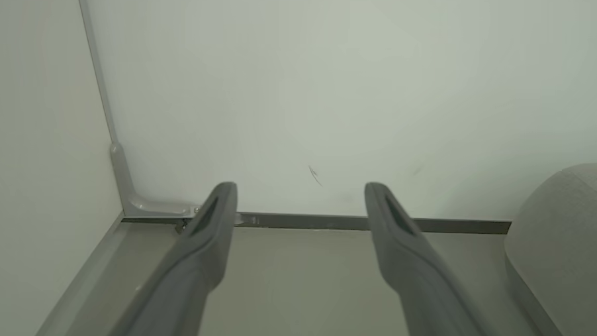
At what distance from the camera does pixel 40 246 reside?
56.2 cm

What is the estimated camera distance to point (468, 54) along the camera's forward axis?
703 millimetres

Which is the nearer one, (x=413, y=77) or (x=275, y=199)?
(x=413, y=77)

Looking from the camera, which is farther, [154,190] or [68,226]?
[154,190]

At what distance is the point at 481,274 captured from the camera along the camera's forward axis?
0.817 meters

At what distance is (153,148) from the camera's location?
82.9cm

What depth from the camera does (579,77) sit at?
28.12 inches

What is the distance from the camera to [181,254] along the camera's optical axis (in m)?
0.078

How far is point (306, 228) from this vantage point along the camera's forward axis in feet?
3.089

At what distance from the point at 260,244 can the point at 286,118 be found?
1.142 feet

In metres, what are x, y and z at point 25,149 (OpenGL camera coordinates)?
(-0.451, 0.031, -0.531)

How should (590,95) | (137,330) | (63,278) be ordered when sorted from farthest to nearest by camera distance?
(590,95), (63,278), (137,330)

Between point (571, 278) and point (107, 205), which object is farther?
point (107, 205)

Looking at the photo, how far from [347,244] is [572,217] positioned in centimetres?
51.1

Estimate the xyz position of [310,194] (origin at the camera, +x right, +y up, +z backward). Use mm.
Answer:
(34, -75, -898)

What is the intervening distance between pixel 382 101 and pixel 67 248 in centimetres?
74.0

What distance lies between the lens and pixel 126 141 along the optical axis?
82.0 cm

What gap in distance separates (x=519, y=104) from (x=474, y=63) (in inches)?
6.52

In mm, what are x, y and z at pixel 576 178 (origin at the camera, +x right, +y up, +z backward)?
(525, -20, -574)

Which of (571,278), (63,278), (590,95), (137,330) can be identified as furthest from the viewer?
(590,95)

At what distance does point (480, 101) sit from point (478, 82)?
0.049 meters

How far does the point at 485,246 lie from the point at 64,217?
3.422 feet

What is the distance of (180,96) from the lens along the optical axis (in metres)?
0.768
